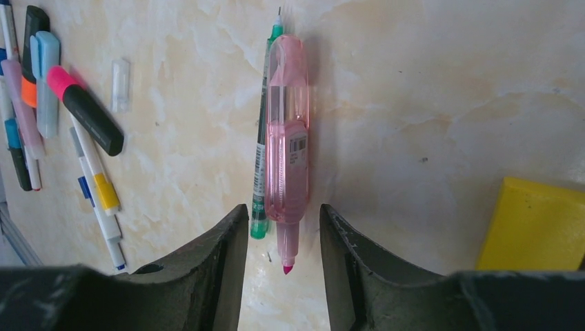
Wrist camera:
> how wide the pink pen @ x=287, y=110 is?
0.8 inches
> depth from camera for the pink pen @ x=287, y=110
5.2 inches
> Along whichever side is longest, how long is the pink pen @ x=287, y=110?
4.7 inches
